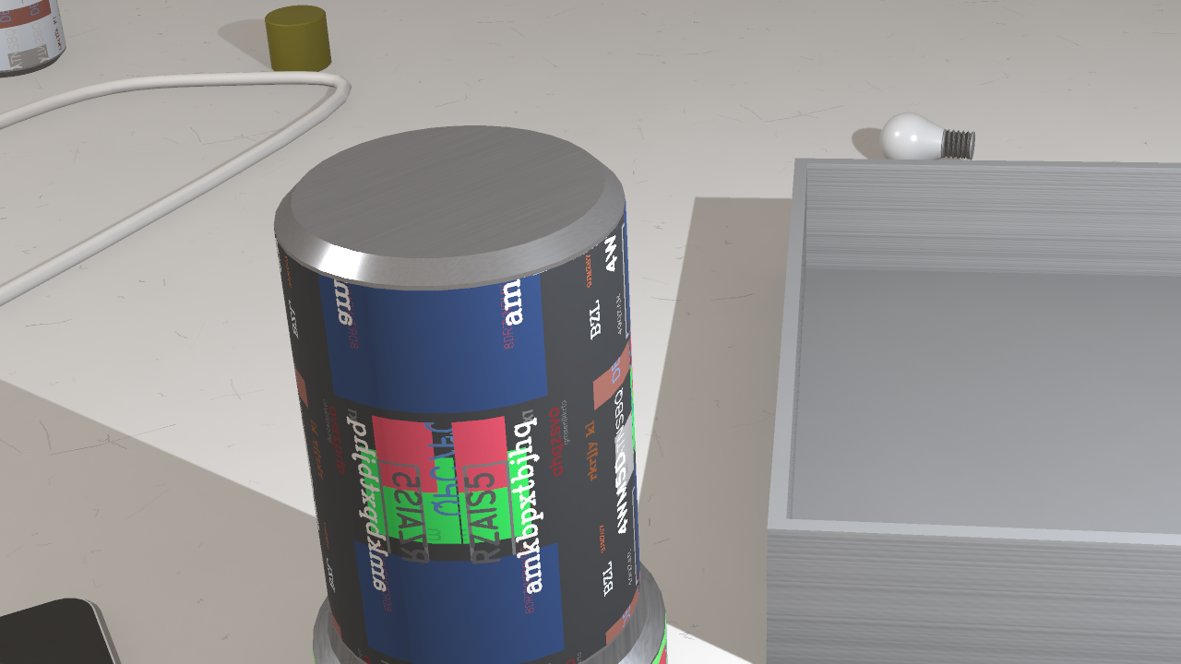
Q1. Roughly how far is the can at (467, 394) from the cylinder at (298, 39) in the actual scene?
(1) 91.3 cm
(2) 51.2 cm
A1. 2

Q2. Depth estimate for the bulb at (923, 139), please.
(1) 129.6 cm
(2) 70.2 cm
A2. 2

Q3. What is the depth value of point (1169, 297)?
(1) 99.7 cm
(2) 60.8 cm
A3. 2

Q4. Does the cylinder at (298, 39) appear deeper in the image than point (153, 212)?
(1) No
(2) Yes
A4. 2

